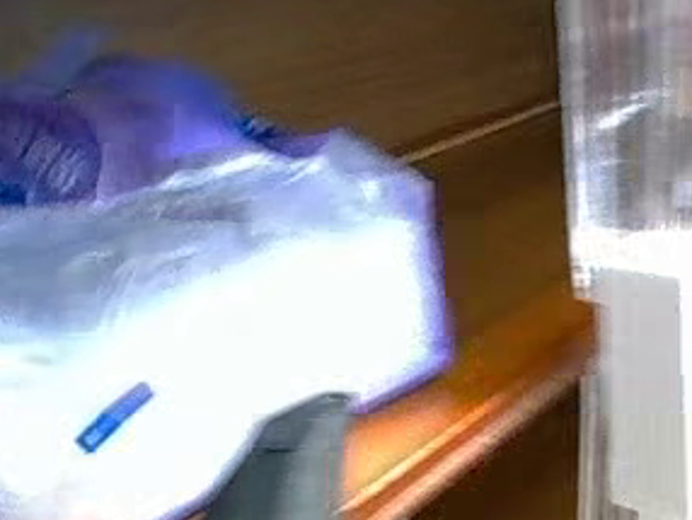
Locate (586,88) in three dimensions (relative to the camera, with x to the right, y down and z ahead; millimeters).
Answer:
(46, -33, 184)

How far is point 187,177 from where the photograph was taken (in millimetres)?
180

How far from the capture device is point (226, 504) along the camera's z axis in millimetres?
92

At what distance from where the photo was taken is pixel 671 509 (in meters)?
0.21

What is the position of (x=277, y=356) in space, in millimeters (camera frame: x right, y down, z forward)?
(-13, 19, 184)

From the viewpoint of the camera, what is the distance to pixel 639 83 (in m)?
0.20

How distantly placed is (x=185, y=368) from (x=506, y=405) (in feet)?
0.20

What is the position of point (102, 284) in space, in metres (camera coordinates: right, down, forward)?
(-0.040, 0.005, 0.168)

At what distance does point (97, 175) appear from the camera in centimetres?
17.8

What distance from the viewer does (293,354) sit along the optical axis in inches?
7.30

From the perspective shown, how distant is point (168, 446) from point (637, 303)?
9.7 cm

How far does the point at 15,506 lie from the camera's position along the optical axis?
15.8 centimetres

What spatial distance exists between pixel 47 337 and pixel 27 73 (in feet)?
0.53

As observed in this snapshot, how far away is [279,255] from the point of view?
18.4cm

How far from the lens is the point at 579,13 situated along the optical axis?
0.587 ft

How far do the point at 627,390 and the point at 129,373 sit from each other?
0.10m
